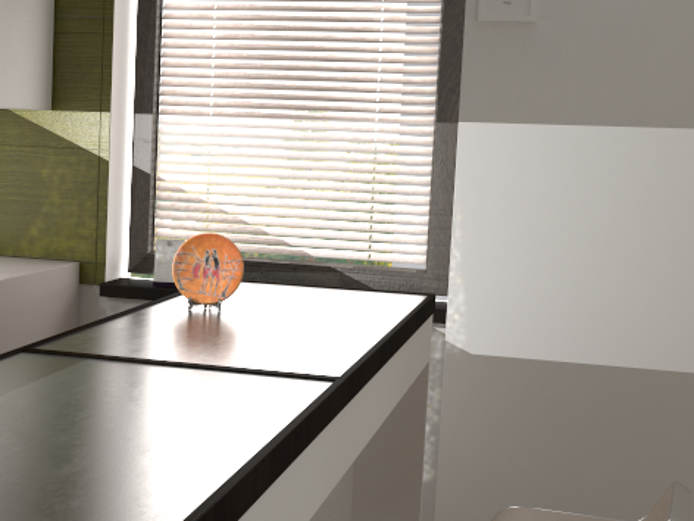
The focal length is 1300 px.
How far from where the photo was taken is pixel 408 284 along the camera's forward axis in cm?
467

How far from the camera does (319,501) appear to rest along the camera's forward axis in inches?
89.1

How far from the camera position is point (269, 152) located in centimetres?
476

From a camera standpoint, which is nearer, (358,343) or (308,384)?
(308,384)

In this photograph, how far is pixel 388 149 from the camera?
15.3 feet

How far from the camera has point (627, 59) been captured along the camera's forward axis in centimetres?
422

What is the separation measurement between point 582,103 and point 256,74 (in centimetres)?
120

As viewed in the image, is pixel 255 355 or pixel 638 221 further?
pixel 638 221

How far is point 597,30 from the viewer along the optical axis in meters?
4.22

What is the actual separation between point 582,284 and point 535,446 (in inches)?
21.8

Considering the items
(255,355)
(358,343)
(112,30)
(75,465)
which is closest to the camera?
(75,465)

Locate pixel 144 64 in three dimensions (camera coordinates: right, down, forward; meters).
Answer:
(-0.75, -0.73, 4.77)

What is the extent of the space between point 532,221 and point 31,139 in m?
1.82

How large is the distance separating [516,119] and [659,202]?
1.68 feet

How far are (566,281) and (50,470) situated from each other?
9.39 feet

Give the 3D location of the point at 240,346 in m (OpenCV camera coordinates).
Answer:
(-0.22, 0.18, 2.74)

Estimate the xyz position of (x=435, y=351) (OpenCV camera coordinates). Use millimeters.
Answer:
(299, 309, 4511)

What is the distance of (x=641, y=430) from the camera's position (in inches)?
169

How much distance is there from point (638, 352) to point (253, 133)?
155 centimetres

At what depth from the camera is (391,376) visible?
3.07 metres

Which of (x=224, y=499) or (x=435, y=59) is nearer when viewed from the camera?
(x=224, y=499)

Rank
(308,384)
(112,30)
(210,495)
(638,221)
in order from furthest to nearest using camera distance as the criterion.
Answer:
(112,30), (638,221), (308,384), (210,495)

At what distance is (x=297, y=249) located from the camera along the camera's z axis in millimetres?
4773
